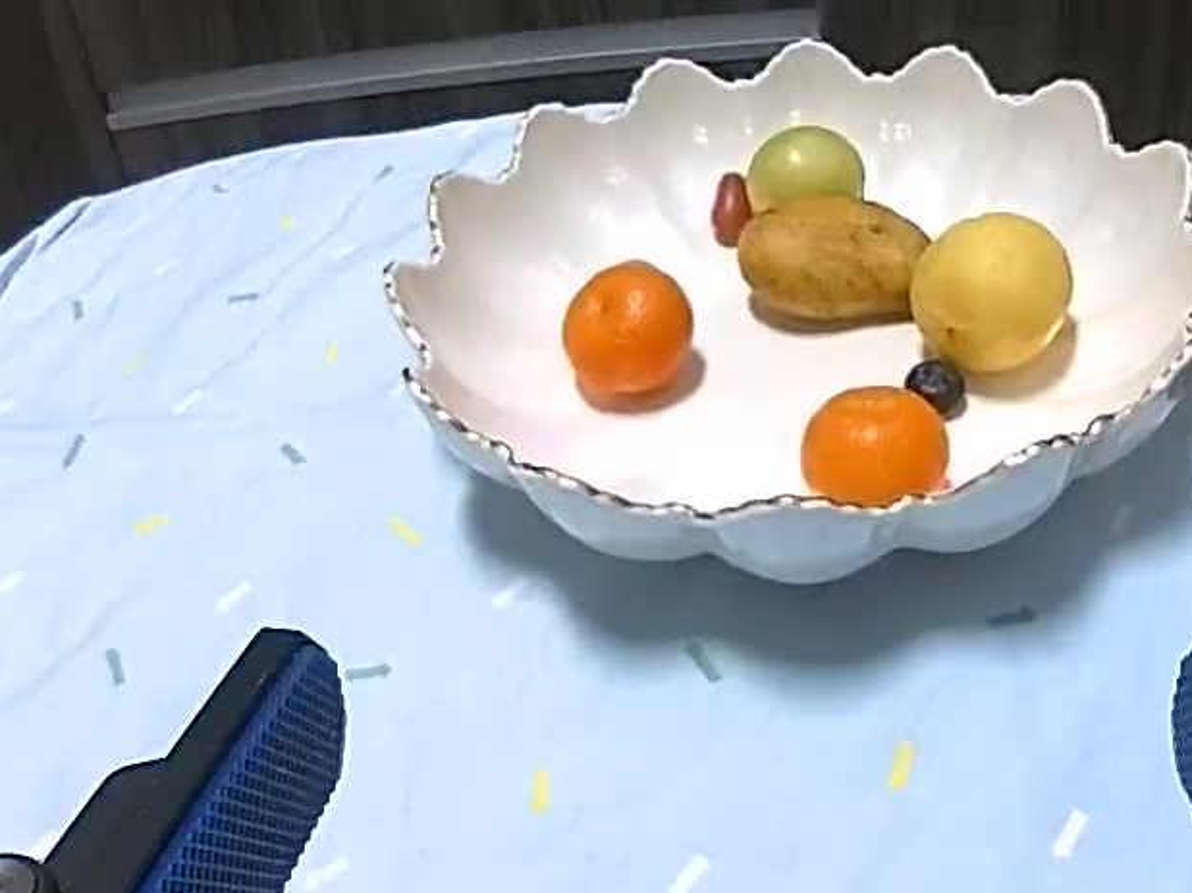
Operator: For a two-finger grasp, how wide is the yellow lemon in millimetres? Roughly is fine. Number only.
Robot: 57
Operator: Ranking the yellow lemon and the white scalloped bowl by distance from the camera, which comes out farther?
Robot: white scalloped bowl
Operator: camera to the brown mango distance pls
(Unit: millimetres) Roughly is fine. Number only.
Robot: 438
